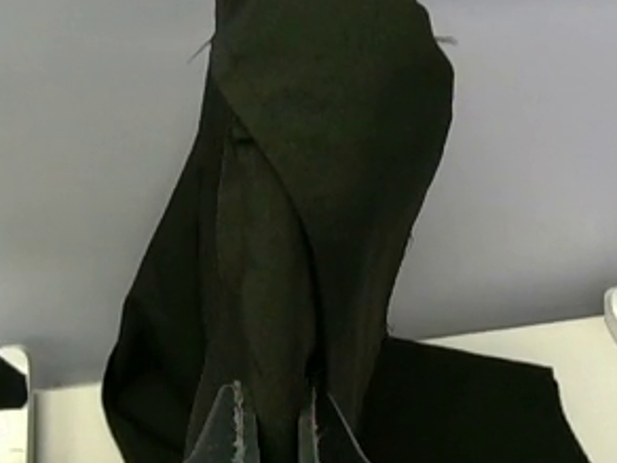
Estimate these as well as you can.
<question>How far is the shirt @ 313,142 from where the picture was taken?</question>
<answer>about 164 millimetres</answer>
<question>What depth would a depth sensor at the camera report for the point at 106,400?</question>
<answer>about 653 millimetres</answer>
<question>In this picture, how far from the camera is the point at 546,358?</question>
<answer>about 725 millimetres</answer>
<question>The point at 246,125 or the point at 584,223, farther from camera?</question>
<answer>the point at 584,223</answer>
<question>Does the point at 227,411 sit beyond the 50 millimetres mark from the camera? Reply YES or NO.</question>
<answer>YES</answer>
<question>i need the depth for the point at 100,358</question>
<answer>about 721 millimetres</answer>
<question>Please report the distance between the lens and the point at 613,267.</question>
<answer>about 785 millimetres</answer>
<question>Can you measure the shirt @ 313,142 to the point at 106,400?</question>
<answer>about 538 millimetres</answer>
